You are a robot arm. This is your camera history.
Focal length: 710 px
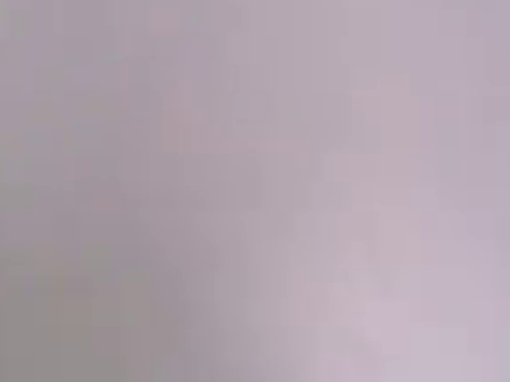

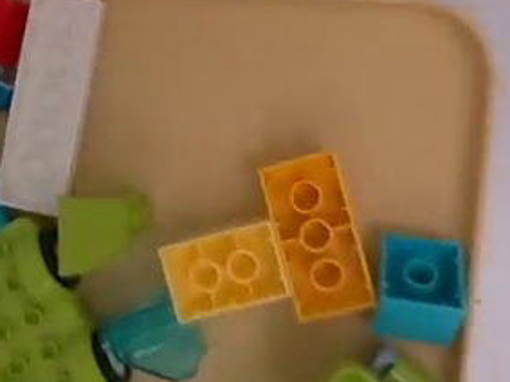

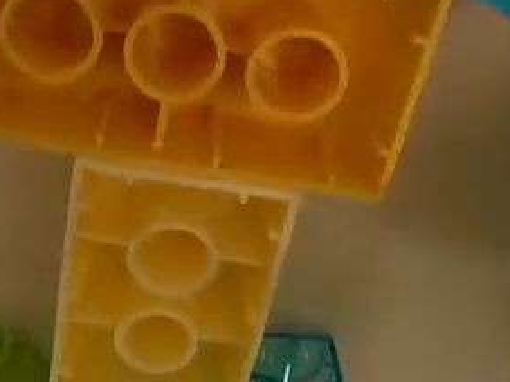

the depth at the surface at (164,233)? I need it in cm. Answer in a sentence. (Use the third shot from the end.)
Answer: The surface at (164,233) lies at roughly 29.5 centimeters from the camera.
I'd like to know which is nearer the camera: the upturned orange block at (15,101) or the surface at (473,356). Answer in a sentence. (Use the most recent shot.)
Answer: Of the upturned orange block at (15,101) and the surface at (473,356), the shallower in depth is the upturned orange block at (15,101).
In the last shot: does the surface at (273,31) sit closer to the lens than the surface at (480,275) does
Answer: Yes
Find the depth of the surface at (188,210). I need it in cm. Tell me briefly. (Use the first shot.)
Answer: The depth of the surface at (188,210) is 29.8 centimeters.
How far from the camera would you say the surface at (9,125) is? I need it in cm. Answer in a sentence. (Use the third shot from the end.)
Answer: The picture puts the surface at (9,125) at a depth of 29.4 centimeters.
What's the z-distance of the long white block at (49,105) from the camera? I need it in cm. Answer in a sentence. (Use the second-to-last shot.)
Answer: The estimated depth of the long white block at (49,105) from the camera is 30.3 centimeters.
